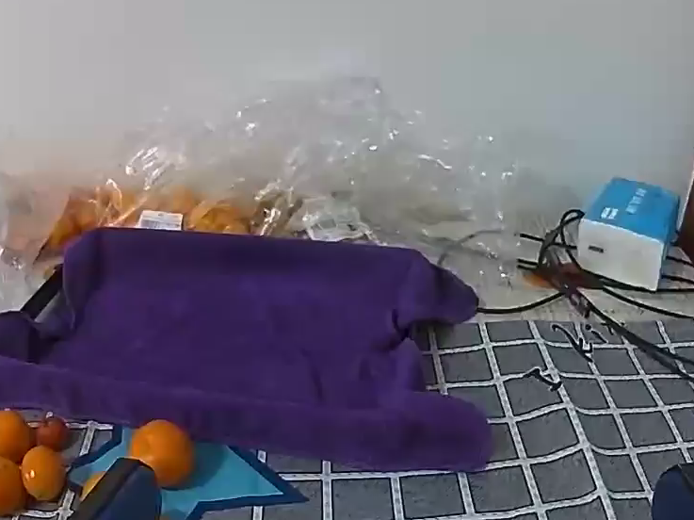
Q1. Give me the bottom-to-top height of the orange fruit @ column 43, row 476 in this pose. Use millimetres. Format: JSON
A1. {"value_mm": 24}

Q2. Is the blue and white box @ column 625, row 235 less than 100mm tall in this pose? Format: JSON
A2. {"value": true}

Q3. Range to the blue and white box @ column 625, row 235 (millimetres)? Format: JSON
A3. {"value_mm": 531}

